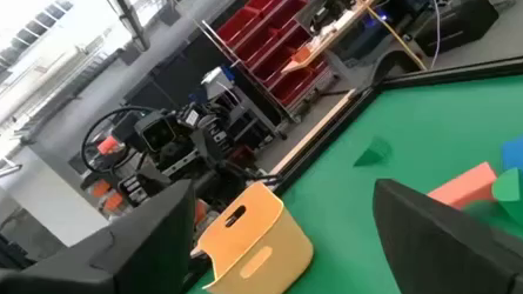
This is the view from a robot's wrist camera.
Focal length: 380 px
I need the offset from my fingertips to the green block seen at (515, 192) along my own left/right, up/down and forward/back axes. A rough figure will do. Answer in a sentence.
Travel 8 inches to the right, 4 inches down and 6 inches forward.
Does the end effector need a leftward or rightward shift to align with the blue block seen at (522, 151)? Tell me briefly.
Right!
Determine if the end effector, advanced 5 inches along its pointing direction, would still be short of the blue block seen at (522, 151). (Y/N)
Y
